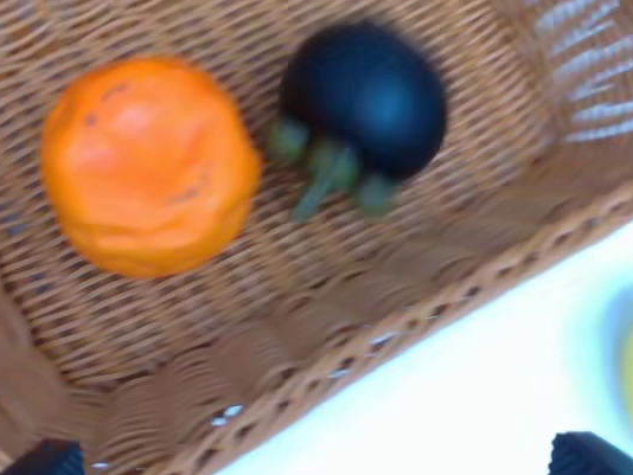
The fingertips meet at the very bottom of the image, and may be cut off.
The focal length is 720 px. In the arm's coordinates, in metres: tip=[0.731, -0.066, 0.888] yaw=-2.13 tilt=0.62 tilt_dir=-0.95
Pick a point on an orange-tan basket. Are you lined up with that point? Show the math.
Orange-tan basket: pixel (173, 372)
Where the gripper would land if it went straight down: (214, 434)
Gap right in the image ≈ -0.007 m
Gap up in the image ≈ 0.021 m
Image right, in the arm's axes = (cos(yaw), sin(yaw)) = (cos(-2.13), sin(-2.13)) = (-0.531, -0.848)
Image up, in the arm's axes = (-sin(yaw), cos(yaw)) = (0.848, -0.531)
Move = gap right × image right + gap up × image up = -0.007 × (-0.531, -0.848) + 0.021 × (0.848, -0.531) = (0.022, -0.005) m
New position = tip + move = (0.731, -0.066) + (0.022, -0.005) = (0.753, -0.071) m
Length of the move = √(0.022² + (-0.005)²) = 0.023 m
Lined up (within 0.02 m)? 0.023 ≥ 0.02, so no
